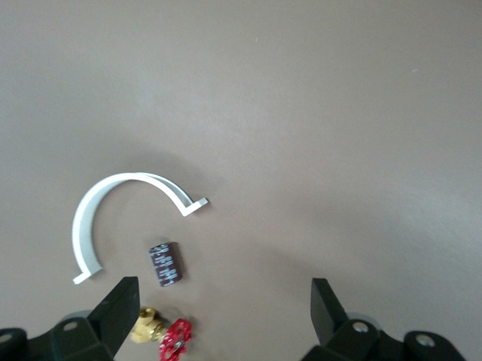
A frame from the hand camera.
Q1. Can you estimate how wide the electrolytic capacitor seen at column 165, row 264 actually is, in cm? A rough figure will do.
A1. The electrolytic capacitor seen at column 165, row 264: about 3 cm.

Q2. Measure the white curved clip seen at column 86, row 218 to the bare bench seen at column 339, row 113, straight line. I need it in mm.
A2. The distance is about 337 mm.

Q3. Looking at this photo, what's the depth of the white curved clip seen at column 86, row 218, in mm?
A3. The depth is 375 mm.

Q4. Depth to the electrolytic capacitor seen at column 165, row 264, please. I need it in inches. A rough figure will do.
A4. Roughly 14 in from the viewpoint.

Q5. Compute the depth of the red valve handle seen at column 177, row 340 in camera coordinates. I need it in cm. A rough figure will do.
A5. Close to 34 cm.

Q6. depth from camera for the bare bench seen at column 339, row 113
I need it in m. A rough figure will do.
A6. 0.33 m, roughly.

